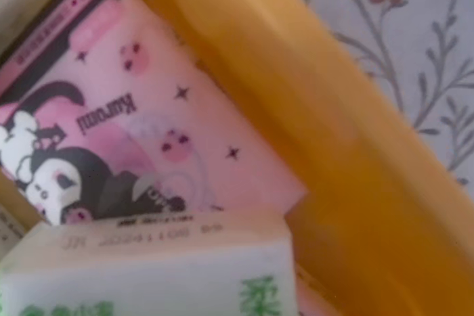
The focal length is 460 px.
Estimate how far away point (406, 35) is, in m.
0.13
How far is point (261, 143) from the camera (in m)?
0.11
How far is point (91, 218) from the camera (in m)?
0.11
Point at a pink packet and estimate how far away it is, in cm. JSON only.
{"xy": [116, 132], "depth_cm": 10.4}
